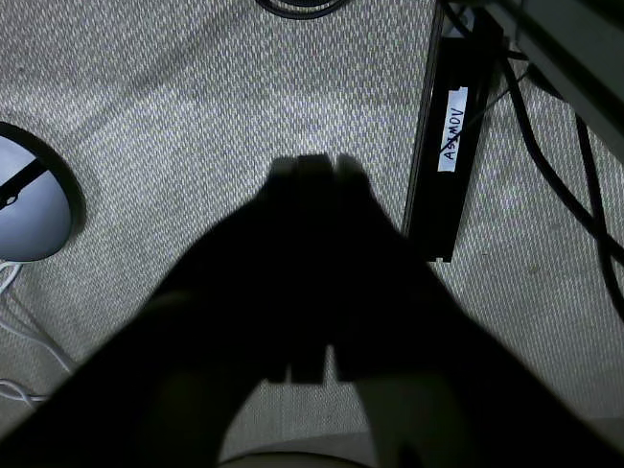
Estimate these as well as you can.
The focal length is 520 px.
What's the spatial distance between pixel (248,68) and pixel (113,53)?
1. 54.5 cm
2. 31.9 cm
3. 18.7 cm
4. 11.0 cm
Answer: 3
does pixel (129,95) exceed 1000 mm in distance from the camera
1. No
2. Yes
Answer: 1
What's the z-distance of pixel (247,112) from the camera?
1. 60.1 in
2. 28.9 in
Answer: 2
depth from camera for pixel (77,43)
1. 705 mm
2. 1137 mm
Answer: 1
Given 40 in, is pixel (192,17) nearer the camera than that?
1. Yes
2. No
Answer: 1
